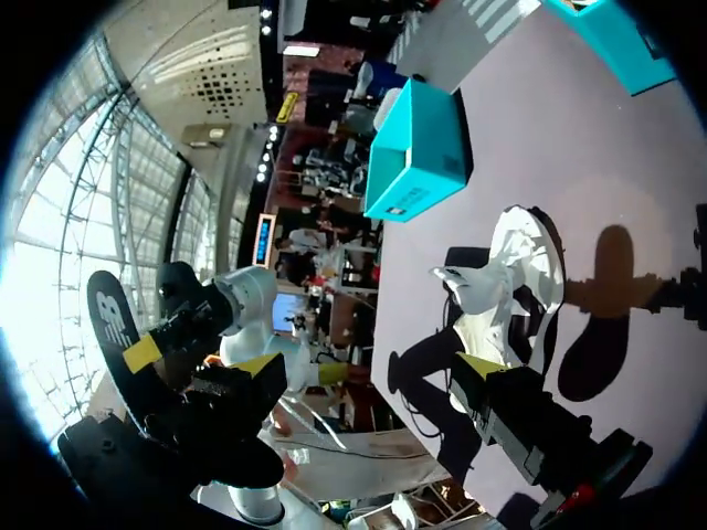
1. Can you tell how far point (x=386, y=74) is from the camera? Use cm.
222
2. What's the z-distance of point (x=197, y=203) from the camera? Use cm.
476
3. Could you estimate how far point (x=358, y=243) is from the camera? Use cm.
298
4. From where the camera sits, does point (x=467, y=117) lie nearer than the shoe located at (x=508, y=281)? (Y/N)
N
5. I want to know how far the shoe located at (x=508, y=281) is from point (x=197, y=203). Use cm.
678
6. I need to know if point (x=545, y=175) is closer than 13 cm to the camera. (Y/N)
N
